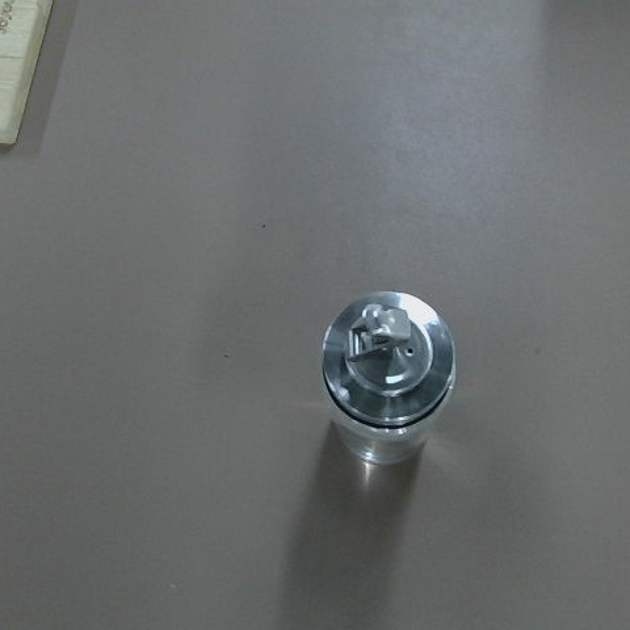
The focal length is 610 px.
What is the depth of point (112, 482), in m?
0.378
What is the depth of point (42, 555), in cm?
36.7
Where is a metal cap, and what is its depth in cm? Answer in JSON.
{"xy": [381, 335], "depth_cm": 19.1}
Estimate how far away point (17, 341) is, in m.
0.406
